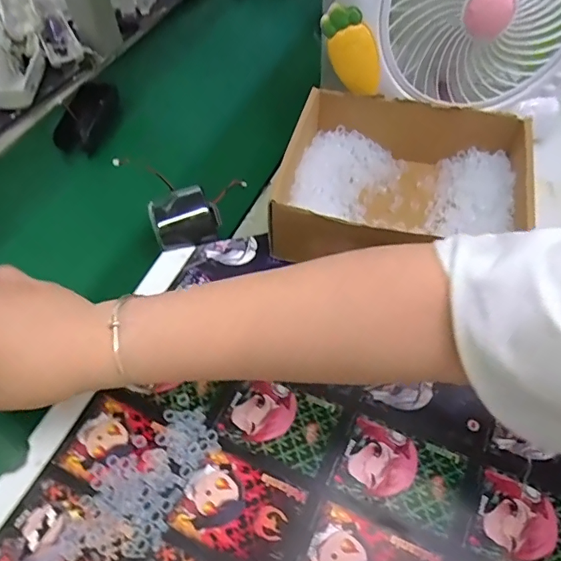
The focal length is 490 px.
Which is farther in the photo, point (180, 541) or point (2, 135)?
point (2, 135)

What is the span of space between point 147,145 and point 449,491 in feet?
1.839

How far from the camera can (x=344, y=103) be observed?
0.491 meters

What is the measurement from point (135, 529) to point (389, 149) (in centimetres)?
41.4

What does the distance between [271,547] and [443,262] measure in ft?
0.693

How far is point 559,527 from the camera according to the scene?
317 mm

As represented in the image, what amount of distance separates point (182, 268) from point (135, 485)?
18.6 centimetres

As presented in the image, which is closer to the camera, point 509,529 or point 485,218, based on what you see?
point 509,529

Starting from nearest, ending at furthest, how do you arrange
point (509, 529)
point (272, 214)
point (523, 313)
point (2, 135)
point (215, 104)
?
point (523, 313), point (509, 529), point (272, 214), point (2, 135), point (215, 104)

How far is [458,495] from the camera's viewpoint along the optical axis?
329 mm

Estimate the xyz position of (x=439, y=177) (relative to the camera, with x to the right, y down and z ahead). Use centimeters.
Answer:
(16.0, -10.3, 49.9)

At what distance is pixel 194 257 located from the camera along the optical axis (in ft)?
1.489

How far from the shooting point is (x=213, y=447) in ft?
1.165

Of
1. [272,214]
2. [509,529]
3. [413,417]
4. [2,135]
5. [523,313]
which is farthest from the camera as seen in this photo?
[2,135]

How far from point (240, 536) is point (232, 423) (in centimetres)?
7.7

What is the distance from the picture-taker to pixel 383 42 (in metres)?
0.465

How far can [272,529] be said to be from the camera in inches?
12.73

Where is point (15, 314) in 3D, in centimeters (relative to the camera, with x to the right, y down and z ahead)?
(-15.6, 2.0, 29.1)

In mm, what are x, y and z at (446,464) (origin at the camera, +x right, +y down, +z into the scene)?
(115, 127, 341)

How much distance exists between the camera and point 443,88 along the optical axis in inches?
20.35

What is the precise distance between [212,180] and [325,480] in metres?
0.468

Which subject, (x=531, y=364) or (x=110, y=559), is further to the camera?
(x=110, y=559)

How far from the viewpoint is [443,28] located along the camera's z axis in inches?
18.17
